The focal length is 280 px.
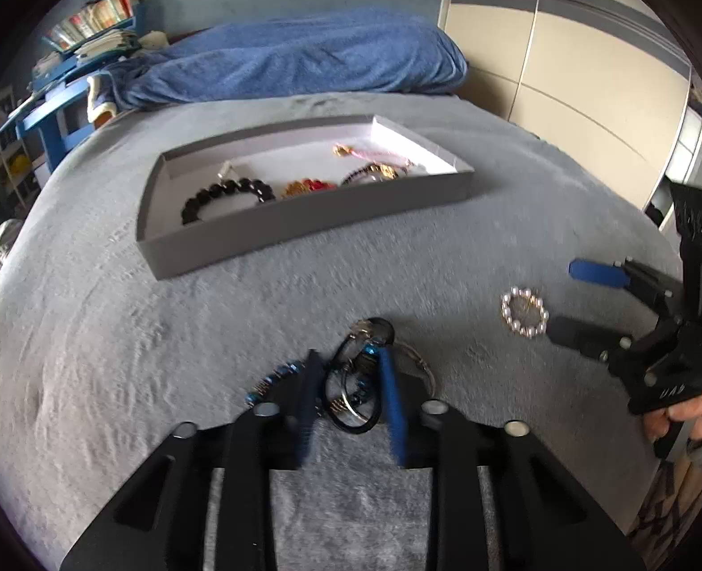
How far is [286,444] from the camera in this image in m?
0.067

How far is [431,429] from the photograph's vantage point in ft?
0.233

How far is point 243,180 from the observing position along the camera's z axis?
228 mm

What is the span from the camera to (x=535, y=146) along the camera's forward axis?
0.514m

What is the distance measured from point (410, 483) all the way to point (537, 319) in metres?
0.141

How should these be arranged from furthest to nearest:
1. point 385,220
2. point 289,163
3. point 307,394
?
point 289,163 → point 385,220 → point 307,394

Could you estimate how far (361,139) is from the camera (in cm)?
34.2

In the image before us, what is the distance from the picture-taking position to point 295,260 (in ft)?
0.591

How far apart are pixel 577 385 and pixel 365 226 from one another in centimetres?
19.6

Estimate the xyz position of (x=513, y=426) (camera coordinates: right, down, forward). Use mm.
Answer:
(48, 42, 63)

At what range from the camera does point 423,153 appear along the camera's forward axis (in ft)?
0.949

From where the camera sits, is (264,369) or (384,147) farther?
(384,147)

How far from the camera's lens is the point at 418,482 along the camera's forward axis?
0.095 m

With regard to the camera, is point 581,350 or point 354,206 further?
point 354,206

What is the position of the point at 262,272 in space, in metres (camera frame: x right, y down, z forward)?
(-0.057, -0.008, 0.171)

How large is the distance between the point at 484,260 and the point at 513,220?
97mm

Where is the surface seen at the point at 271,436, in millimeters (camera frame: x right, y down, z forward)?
(-23, 44, 69)

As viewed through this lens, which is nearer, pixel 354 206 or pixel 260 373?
pixel 260 373

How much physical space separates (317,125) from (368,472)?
0.362 m

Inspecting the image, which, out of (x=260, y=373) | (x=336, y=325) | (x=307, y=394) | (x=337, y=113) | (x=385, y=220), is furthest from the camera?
(x=337, y=113)

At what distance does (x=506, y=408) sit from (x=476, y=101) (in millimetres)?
1828

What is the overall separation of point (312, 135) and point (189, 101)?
677mm

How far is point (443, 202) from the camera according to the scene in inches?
9.59
